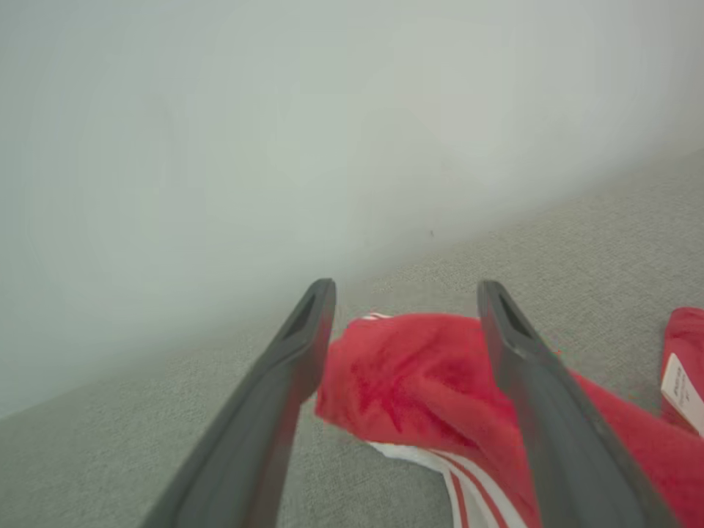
* **point [382, 213] distance from point [460, 291] (cm):** 22.4
* **point [608, 270] distance from point [103, 484] (cm):** 35.0
* **estimated 3D distance, point [606, 306] to point [678, 52] (cm):** 51.2
